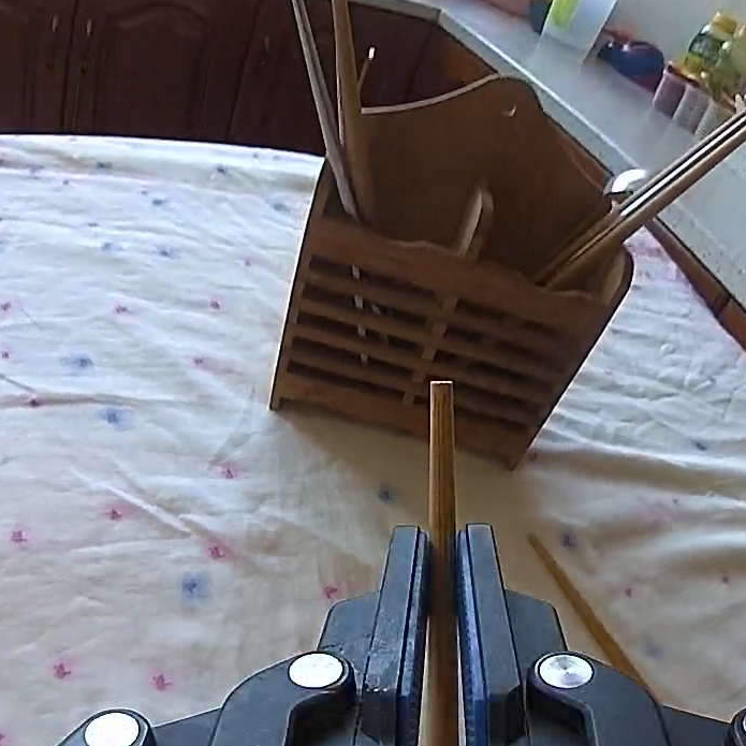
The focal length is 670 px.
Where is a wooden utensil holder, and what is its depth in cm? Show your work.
Pixel: (385, 318)
Endpoints: (293, 285), (579, 364)
Size in the image = sqrt((579 - 293)**2 + (364 - 285)**2) = 297 px
Physical size ~ 14.3 cm
Distance = focal length * physical size / size in the image = 670 * 14.3 / 297 = 32.3 cm
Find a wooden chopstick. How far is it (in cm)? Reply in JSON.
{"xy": [575, 599], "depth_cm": 31.3}
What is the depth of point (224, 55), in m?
1.14
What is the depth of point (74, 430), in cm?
28.3
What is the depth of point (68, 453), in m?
0.27
